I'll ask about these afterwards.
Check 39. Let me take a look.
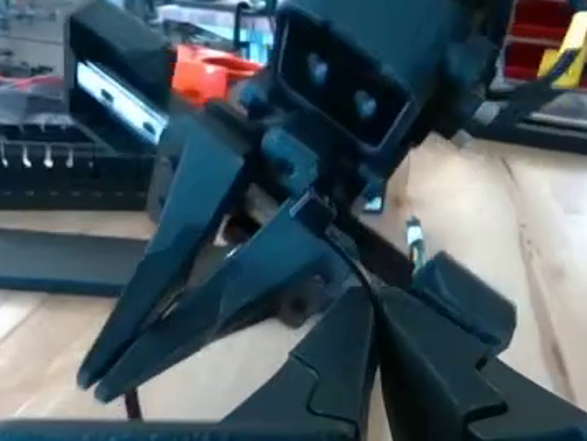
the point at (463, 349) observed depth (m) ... 0.07
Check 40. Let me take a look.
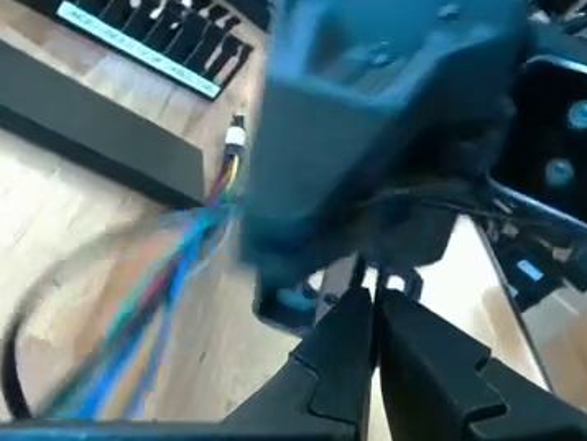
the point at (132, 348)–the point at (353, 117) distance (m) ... 0.13
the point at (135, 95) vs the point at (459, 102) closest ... point at (459, 102)
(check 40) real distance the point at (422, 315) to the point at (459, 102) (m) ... 0.05
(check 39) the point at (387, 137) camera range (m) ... 0.15
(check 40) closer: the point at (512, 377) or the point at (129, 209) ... point at (512, 377)
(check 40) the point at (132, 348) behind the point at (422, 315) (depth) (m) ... 0.10
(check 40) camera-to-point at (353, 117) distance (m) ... 0.09
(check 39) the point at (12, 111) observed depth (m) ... 0.50
